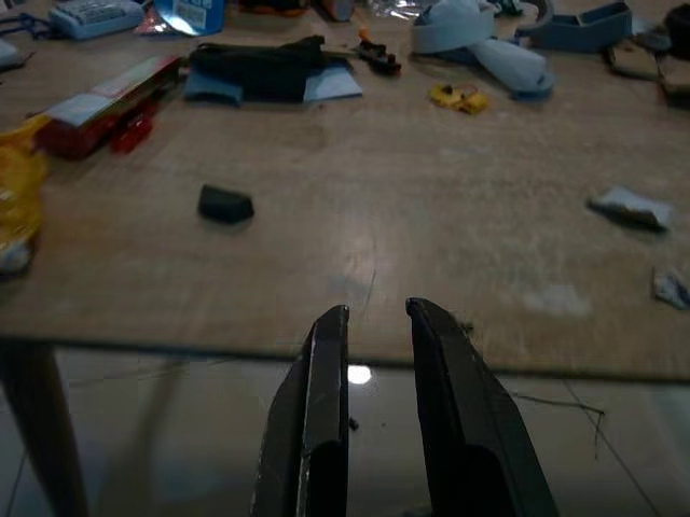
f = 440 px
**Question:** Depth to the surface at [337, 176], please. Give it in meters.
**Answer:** 0.296

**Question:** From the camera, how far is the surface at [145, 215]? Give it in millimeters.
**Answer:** 260

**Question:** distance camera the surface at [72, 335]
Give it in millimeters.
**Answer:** 199

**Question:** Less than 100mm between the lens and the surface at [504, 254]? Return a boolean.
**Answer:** False

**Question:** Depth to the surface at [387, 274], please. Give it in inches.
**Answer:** 9.1

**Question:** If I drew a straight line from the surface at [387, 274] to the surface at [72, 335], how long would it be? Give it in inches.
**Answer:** 5.9

